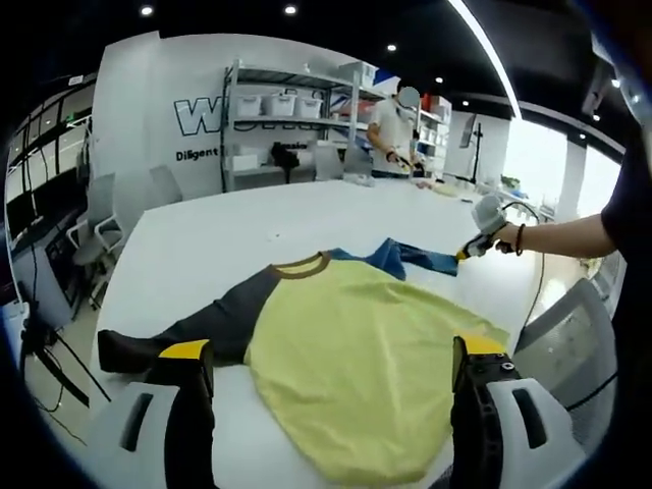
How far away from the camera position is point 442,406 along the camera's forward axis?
0.18 m

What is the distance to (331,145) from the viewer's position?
2433mm

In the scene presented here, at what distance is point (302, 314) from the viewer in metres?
0.32

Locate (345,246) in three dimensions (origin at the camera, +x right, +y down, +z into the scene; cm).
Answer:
(3.8, 0.5, 54.5)

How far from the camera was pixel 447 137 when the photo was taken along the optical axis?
4169mm

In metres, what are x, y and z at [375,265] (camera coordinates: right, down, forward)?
(0.094, 0.045, 0.446)

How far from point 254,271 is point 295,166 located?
205.8 centimetres

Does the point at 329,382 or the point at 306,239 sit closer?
the point at 329,382

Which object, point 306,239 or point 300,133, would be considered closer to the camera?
point 306,239

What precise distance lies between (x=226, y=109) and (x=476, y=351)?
2.80 metres

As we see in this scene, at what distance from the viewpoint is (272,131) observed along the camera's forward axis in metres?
2.50

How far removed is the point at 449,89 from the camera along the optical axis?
3.86m

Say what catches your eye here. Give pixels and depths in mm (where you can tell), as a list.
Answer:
- garment (346, 358): 253 mm
- white table (224, 234): 558 mm
- table stand metal shelves (295, 122)
- person (392, 132): 1519 mm

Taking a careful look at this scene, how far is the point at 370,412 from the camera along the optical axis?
18.3cm

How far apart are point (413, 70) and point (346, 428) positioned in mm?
5249

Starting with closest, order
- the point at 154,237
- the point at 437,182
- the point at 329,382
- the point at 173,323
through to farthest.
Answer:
1. the point at 329,382
2. the point at 173,323
3. the point at 154,237
4. the point at 437,182

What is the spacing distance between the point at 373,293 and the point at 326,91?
3260 mm

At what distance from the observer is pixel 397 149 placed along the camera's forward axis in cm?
158.1
